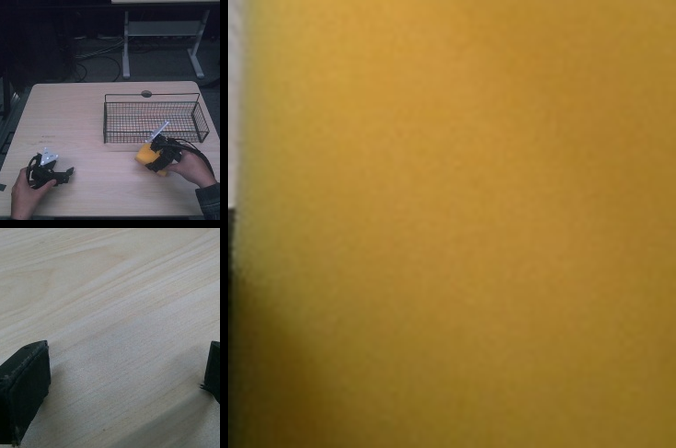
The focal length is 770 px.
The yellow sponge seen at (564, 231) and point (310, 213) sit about 24 mm from each other.
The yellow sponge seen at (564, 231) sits 73 mm from the camera.
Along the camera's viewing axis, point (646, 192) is 73 mm out.
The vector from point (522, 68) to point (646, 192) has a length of 17 mm.
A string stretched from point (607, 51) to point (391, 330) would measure 34 mm.
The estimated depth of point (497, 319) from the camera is 73 mm.
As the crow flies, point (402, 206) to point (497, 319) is 14 mm.
